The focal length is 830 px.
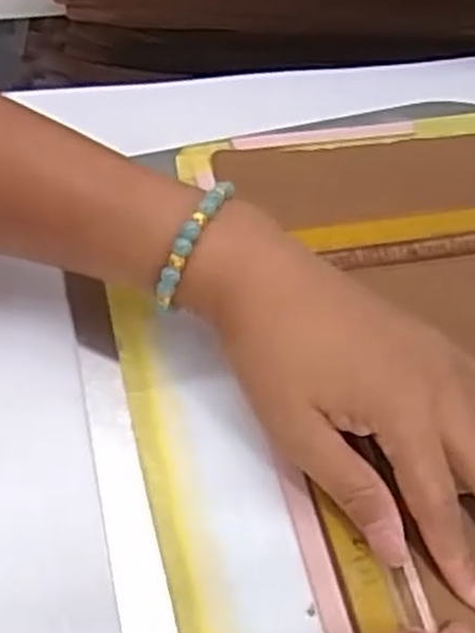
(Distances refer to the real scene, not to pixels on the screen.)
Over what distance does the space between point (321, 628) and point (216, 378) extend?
0.366 feet

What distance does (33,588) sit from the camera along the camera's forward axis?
31.4 cm

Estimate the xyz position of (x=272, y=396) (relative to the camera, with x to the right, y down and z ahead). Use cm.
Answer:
(1.3, 3.0, 32.0)

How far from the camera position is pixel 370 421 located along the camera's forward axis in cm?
31.3

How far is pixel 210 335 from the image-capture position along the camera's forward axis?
37.7 cm

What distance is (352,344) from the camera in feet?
1.031

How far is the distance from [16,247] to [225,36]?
245 mm

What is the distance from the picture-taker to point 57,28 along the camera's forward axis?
0.515 metres

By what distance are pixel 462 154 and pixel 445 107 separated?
0.108 ft

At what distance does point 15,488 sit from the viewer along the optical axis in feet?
1.098

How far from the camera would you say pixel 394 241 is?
425 millimetres

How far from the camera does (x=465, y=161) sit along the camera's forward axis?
0.484 metres

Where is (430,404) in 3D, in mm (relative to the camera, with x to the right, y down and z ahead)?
(70, 31, 309)

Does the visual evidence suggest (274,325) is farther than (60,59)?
No

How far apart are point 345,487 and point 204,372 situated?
0.087 m

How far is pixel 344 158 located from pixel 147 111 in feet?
0.397

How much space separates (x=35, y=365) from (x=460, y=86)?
0.336m

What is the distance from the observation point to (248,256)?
329mm

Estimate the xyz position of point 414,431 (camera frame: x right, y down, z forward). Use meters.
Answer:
(0.065, 0.042, 0.311)
